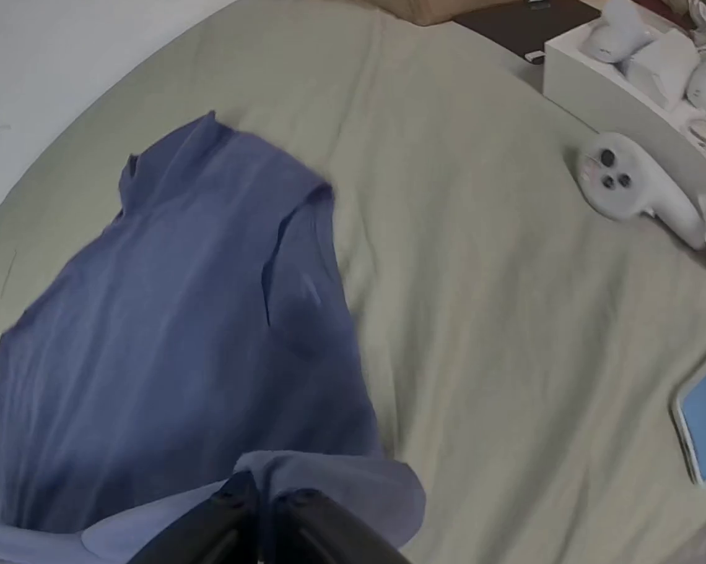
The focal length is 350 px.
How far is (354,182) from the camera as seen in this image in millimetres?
320

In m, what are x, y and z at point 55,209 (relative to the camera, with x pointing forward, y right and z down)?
(0.506, -0.560, -0.167)

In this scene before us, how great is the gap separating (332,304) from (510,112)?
0.880 feet

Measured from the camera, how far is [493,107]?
327mm

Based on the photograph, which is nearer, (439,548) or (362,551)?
(362,551)

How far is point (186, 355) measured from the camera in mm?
278

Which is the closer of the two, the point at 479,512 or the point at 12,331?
the point at 479,512

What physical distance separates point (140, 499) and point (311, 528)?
0.263 m

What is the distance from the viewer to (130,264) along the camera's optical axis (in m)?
0.353

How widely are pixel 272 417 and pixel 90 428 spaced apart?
0.710 ft

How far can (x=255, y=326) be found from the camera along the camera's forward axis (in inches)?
10.75

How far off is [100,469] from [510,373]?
0.368 metres

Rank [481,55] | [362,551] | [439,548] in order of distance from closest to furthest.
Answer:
[362,551] → [439,548] → [481,55]

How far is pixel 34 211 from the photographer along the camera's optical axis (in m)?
0.559

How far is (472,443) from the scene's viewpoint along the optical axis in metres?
0.209

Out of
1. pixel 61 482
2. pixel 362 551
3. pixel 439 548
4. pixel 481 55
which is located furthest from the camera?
pixel 481 55

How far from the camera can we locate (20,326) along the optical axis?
38.7cm

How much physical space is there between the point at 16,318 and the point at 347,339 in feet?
1.930

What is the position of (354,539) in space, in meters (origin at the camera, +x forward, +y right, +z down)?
(0.064, 0.003, 0.056)

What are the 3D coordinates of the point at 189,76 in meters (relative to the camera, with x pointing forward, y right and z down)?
(0.544, -0.275, -0.399)

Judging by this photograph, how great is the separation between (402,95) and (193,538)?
0.412m

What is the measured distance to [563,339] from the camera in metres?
0.223

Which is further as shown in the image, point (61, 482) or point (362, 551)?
point (61, 482)
